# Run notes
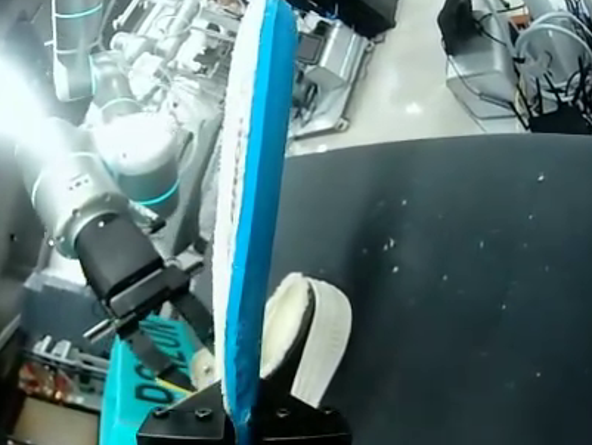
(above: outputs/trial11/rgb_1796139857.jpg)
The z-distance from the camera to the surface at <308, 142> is 220.7 centimetres.
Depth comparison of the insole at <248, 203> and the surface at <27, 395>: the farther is the surface at <27, 395>.
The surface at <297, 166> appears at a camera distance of 47.4 centimetres.
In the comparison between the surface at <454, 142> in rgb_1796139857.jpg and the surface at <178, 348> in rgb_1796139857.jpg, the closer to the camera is the surface at <454, 142> in rgb_1796139857.jpg.
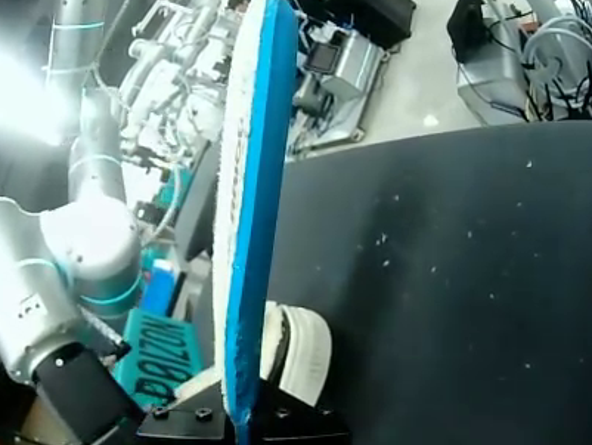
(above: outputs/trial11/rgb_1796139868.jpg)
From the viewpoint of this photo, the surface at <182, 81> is 186.3 centimetres away.
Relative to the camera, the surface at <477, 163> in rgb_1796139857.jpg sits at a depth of 20.9 centimetres.
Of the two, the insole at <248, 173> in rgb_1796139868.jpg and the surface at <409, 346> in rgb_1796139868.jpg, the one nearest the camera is the insole at <248, 173> in rgb_1796139868.jpg.
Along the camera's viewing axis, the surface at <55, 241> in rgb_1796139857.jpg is 23.8 centimetres out.
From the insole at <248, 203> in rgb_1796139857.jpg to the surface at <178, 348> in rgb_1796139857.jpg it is 58.8 centimetres.
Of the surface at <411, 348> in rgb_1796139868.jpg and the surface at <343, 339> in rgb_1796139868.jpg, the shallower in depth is the surface at <411, 348> in rgb_1796139868.jpg.
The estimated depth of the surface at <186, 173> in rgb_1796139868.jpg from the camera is 285.4 centimetres.
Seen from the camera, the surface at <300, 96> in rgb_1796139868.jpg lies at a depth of 223.6 centimetres.
